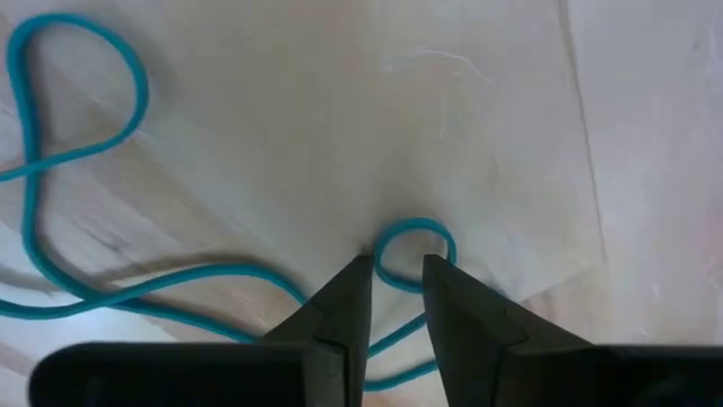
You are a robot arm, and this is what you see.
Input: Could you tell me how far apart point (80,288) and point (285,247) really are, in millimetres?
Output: 47 millimetres
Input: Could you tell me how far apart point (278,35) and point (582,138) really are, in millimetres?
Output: 73 millimetres
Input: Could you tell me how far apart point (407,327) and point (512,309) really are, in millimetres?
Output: 49 millimetres
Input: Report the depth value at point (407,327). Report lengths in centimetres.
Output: 11 centimetres
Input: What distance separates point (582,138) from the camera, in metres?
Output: 0.09 metres
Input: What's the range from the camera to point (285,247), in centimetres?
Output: 9 centimetres
